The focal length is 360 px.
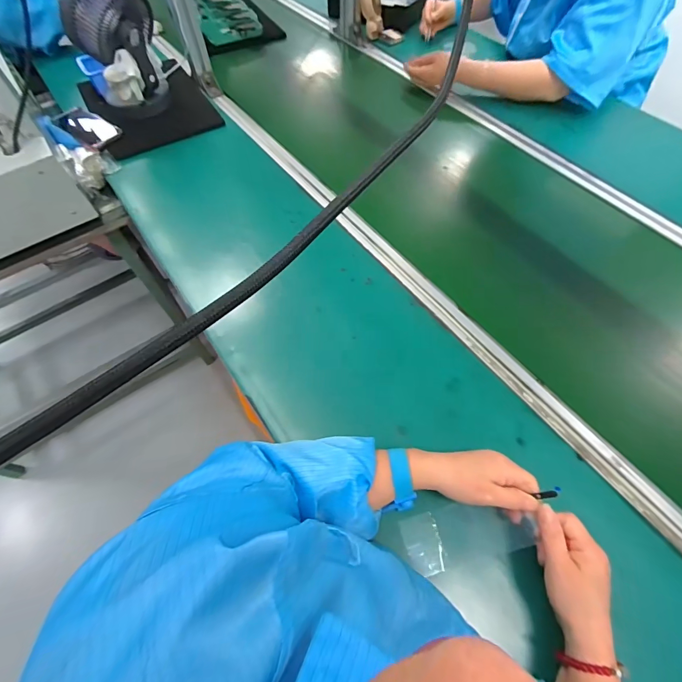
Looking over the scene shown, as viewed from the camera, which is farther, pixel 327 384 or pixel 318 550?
pixel 327 384

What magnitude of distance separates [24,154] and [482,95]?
0.978 metres

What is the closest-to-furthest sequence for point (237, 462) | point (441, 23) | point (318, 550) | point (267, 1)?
1. point (318, 550)
2. point (237, 462)
3. point (441, 23)
4. point (267, 1)

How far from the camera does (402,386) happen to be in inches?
20.04

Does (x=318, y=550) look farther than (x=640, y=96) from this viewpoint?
No

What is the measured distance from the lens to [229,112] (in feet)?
2.780

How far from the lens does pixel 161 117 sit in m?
0.827

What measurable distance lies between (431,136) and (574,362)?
22.42 inches

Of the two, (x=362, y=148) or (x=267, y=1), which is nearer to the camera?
(x=362, y=148)

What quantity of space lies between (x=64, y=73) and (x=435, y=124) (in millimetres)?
1132

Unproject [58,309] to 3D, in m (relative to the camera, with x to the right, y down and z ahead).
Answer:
(-1.145, -0.126, 1.451)

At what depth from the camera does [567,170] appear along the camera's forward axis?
735 mm

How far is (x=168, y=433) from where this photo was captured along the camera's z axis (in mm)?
1341

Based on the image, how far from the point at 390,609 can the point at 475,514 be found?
20.5 cm

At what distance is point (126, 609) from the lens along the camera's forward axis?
0.158 metres

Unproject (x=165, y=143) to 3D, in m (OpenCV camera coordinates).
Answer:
(-0.408, -0.461, 0.836)

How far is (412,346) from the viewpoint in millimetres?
533

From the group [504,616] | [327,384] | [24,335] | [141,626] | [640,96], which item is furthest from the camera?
[24,335]

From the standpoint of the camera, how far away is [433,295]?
575 mm

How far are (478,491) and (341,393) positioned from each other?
216mm

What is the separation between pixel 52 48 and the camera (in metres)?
1.052

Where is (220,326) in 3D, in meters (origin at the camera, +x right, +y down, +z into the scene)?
(-0.185, -0.022, 0.550)

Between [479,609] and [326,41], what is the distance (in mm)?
1463
